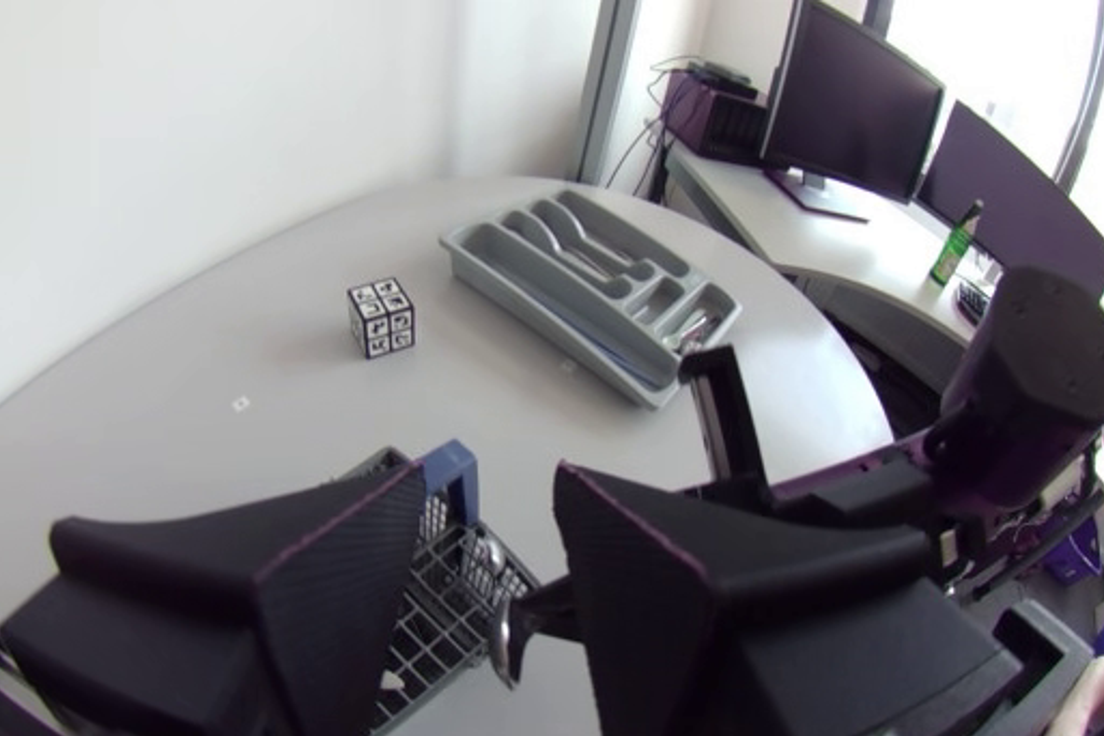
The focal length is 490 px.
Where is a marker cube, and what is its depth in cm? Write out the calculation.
Position in the image: (379, 321)
Edges: (374, 283), (392, 352)
Size in pixels = sqrt((392 - 374)^2 + (352 - 283)^2) = 71 px
Physical size ≈ 8.1 cm
Depth = focal length * physical size / size in pixels = 490 * 8.1 / 71 = 55.9 cm
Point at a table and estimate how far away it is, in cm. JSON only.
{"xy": [149, 433], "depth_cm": 43.7}
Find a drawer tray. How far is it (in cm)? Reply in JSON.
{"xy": [545, 323], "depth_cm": 56.5}
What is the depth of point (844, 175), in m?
1.010
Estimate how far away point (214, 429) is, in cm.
45.4
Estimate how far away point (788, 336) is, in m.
0.668
